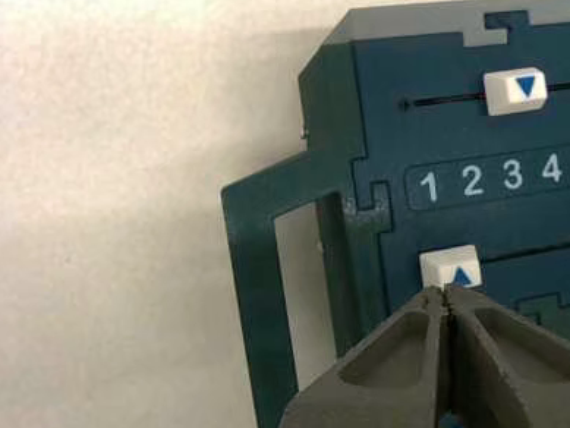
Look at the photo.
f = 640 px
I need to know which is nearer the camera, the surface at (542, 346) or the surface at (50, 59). I'd say the surface at (542, 346).
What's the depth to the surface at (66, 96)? 0.288 meters from the camera.
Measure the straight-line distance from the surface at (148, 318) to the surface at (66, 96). Best guess: 0.102 meters.
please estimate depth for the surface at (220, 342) That's 0.302 meters.
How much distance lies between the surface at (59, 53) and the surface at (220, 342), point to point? It comes to 0.143 meters.
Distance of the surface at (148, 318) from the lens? 0.298 meters.
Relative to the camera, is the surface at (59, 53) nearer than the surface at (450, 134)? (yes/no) No.
